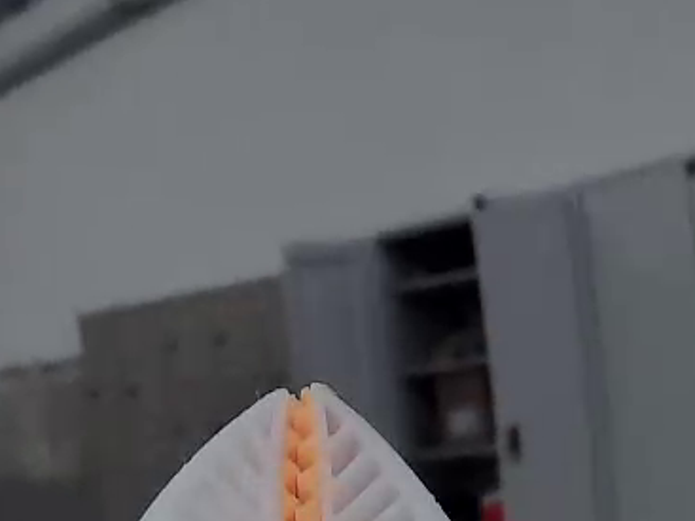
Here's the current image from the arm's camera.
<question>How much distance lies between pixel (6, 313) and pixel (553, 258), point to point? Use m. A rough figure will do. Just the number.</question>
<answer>3.6</answer>
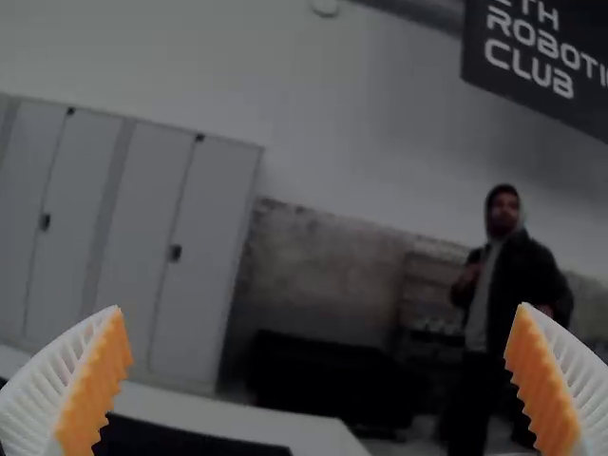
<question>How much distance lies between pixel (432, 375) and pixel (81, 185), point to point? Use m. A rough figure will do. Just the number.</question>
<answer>3.1</answer>
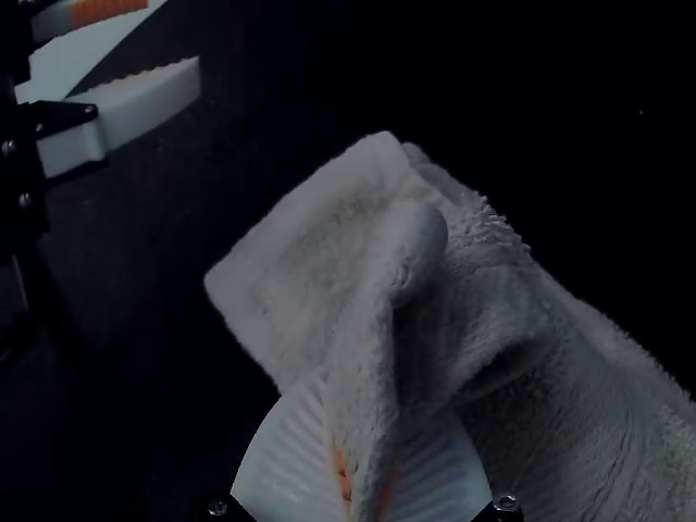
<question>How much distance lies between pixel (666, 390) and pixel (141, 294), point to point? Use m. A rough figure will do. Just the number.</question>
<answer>0.2</answer>
